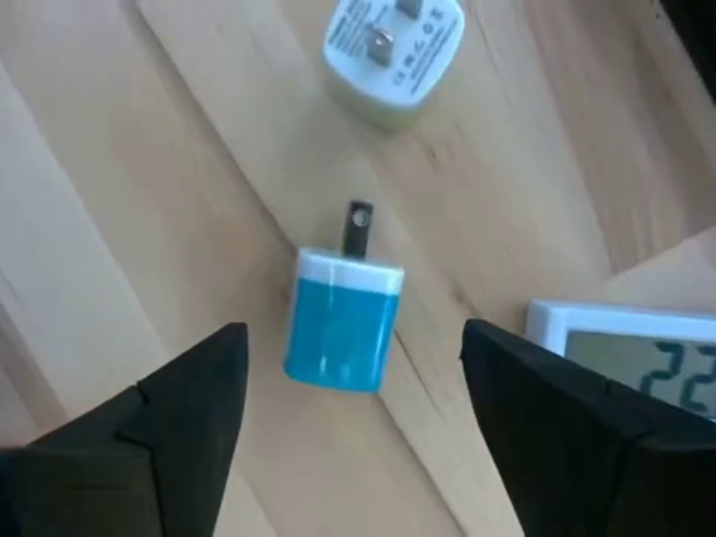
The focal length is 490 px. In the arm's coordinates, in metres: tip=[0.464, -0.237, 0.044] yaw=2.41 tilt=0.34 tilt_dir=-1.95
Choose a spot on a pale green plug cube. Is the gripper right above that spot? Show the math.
Pale green plug cube: at (396, 54)
Where the gripper would land: (369, 330)
Gap right in the picture: about 0.007 m
Gap up in the picture: about 0.068 m
Picture right, in the arm's axes = (cos(yaw), sin(yaw)) = (cos(2.41), sin(2.41)) = (-0.744, 0.668)
Picture up, in the arm's axes = (-sin(yaw), cos(yaw)) = (-0.668, -0.744)
Move = gap right * picture right + gap up * picture up = 0.007 * (-0.744, 0.668) + 0.068 * (-0.668, -0.744) = (-0.051, -0.046) m
Target = tip + move = (0.464, -0.237) + (-0.051, -0.046) = (0.413, -0.283) m
Length of the move = sqrt((-0.051)^2 + (-0.046)^2) = 0.069 m
Lined up (within 0.02 m)? 0.069 >= 0.02, so no
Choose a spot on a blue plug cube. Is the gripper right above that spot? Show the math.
Blue plug cube: at (345, 316)
Where the gripper would land: (369, 330)
Gap right in the picture: about -0.006 m
Gap up in the picture: about 0.004 m
Picture right, in the arm's axes = (cos(yaw), sin(yaw)) = (cos(2.41), sin(2.41)) = (-0.744, 0.668)
Picture up, in the arm's axes = (-sin(yaw), cos(yaw)) = (-0.668, -0.744)
Move = gap right * picture right + gap up * picture up = -0.006 * (-0.744, 0.668) + 0.004 * (-0.668, -0.744) = (0.002, -0.007) m
Target = tip + move = (0.464, -0.237) + (0.002, -0.007) = (0.466, -0.244) m
Length of the move = sqrt(0.002^2 + (-0.007)^2) = 0.007 m
Lined up (within 0.02 m)? 0.007 < 0.02, so yes
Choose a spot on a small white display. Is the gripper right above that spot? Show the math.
Small white display: at (660, 366)
Where the gripper would land: (369, 330)
Gap right in the picture: about 0.084 m
Gap up in the picture: about -0.012 m
Picture right, in the arm's axes = (cos(yaw), sin(yaw)) = (cos(2.41), sin(2.41)) = (-0.744, 0.668)
Picture up, in the arm's axes = (-sin(yaw), cos(yaw)) = (-0.668, -0.744)
Move = gap right * picture right + gap up * picture up = 0.084 * (-0.744, 0.668) + (-0.012) * (-0.668, -0.744) = (-0.054, 0.065) m
Target = tip + move = (0.464, -0.237) + (-0.054, 0.065) = (0.410, -0.172) m
Length of the move = sqrt((-0.054)^2 + 0.065^2) = 0.085 m
Lined up (within 0.02 m)? 0.085 >= 0.02, so no
